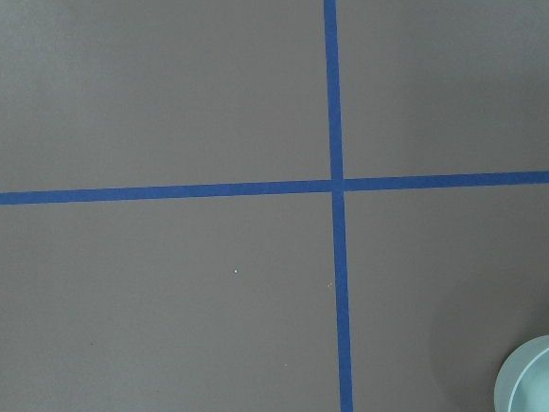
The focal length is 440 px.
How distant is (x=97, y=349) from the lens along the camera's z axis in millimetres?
365

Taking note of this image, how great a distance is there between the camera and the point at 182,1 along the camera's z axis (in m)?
0.369

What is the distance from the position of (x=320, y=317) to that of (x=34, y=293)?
0.242 metres

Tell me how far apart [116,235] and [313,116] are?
19.3cm

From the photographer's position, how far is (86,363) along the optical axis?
1.197 feet

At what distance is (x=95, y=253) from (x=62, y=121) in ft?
0.376

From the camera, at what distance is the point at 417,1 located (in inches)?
14.42

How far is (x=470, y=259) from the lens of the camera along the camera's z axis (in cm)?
36.2

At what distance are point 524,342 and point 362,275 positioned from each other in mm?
143

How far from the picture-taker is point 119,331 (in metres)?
0.365

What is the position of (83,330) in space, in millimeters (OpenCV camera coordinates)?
(-161, 105, 366)

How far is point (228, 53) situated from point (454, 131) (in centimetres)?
19.7

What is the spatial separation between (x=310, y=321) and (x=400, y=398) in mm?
97

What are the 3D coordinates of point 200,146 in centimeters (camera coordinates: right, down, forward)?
(-6.2, -5.0, 36.7)

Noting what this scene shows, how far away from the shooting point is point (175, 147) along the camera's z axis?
36.7 centimetres

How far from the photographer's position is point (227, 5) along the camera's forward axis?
36.8 centimetres

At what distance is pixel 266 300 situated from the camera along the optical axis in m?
0.364

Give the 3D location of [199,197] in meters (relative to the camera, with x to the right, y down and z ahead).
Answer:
(-0.063, -0.007, 0.366)
